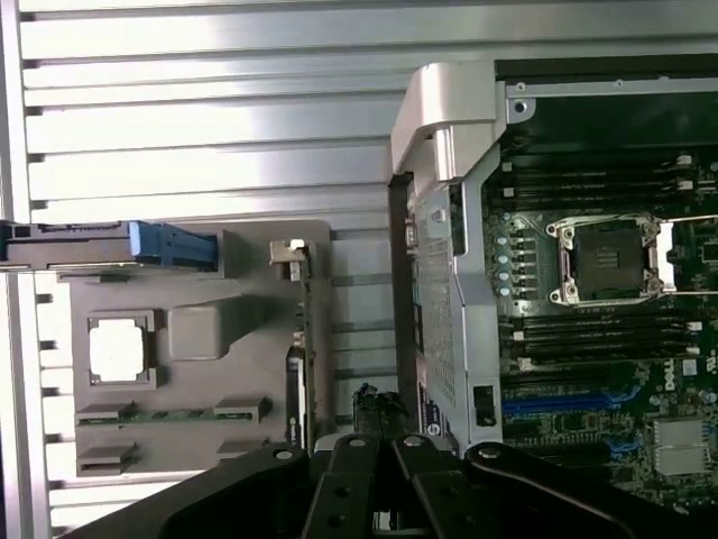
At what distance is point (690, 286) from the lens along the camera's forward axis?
0.368 m

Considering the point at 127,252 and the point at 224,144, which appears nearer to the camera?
the point at 127,252

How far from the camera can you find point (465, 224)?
0.229m

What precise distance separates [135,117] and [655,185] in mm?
444

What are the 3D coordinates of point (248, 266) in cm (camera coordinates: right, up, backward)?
(-9.2, 0.7, -37.3)

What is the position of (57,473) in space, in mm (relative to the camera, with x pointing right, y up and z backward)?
(-257, -170, -374)

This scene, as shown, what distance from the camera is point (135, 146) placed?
14.80 inches

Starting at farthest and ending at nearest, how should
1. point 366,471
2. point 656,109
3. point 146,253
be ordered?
point 656,109, point 146,253, point 366,471

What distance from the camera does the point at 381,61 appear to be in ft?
1.251

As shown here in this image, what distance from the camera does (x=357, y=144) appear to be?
0.381 metres

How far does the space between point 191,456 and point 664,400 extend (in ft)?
1.321

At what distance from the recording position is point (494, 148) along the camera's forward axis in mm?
228

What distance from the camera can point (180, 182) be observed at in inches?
14.84

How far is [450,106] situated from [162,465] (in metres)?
0.357

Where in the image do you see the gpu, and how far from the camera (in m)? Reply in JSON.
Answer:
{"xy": [297, 382], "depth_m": 0.299}

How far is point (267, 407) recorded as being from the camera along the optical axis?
14.70 inches

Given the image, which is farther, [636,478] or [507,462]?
[636,478]

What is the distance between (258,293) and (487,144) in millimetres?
229
